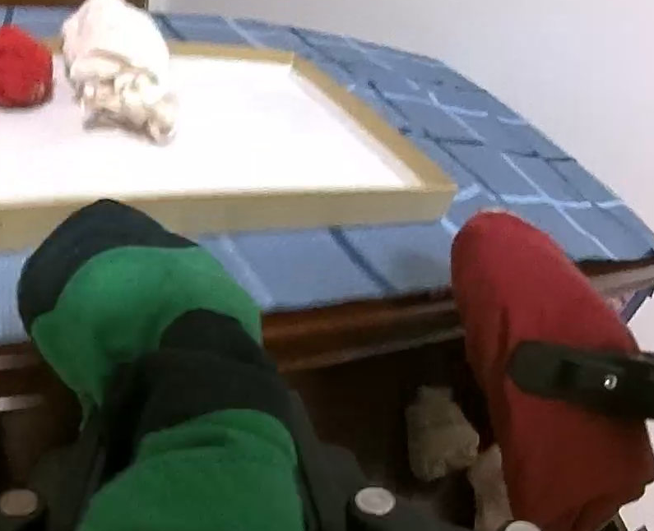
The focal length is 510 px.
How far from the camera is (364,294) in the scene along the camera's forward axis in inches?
10.57

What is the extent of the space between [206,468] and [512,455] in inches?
5.55

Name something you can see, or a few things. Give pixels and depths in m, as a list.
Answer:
- shallow white tray [212,203]: 0.252 m
- open drawer [426,458]: 0.364 m
- rolled green-and-black underwear [187,458]: 0.075 m

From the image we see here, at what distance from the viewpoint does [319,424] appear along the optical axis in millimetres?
386

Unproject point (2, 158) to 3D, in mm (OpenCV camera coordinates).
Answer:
(-196, -70, 259)

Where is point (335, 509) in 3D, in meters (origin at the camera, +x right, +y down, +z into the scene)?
(0.003, 0.042, 0.082)

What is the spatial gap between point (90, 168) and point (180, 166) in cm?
6.0

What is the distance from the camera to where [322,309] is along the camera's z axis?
0.841 feet

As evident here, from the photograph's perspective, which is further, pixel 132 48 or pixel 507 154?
pixel 507 154

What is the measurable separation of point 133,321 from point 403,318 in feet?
0.633

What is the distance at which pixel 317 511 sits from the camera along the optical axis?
80mm

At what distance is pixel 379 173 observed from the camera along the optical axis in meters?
0.395

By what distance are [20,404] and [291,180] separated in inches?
8.82

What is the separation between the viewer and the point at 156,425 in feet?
0.284

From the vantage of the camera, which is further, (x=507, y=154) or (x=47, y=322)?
(x=507, y=154)

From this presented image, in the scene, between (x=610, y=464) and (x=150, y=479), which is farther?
(x=610, y=464)

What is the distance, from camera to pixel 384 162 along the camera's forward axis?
0.412m

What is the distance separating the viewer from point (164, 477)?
0.070m
